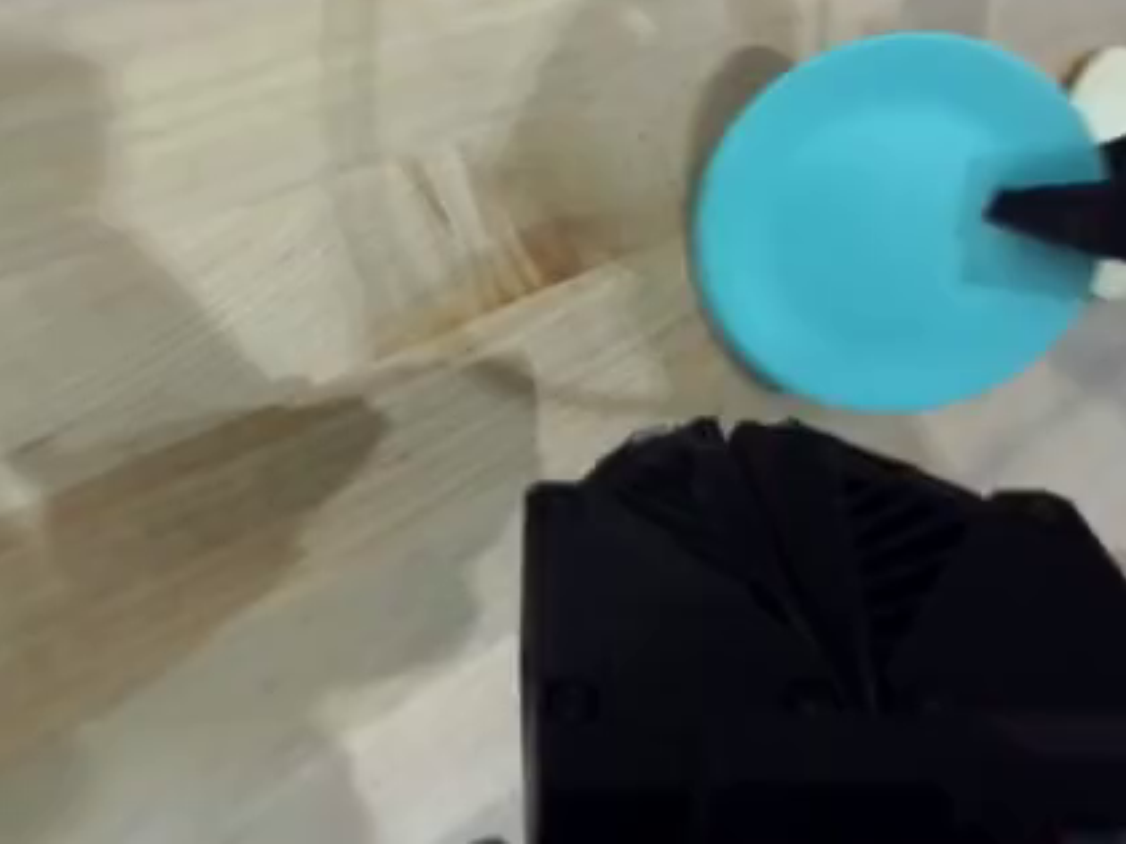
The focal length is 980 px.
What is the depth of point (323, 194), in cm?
23.3
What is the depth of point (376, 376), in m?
0.25
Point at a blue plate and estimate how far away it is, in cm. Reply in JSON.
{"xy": [888, 304], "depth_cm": 30.9}
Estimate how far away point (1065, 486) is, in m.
0.47
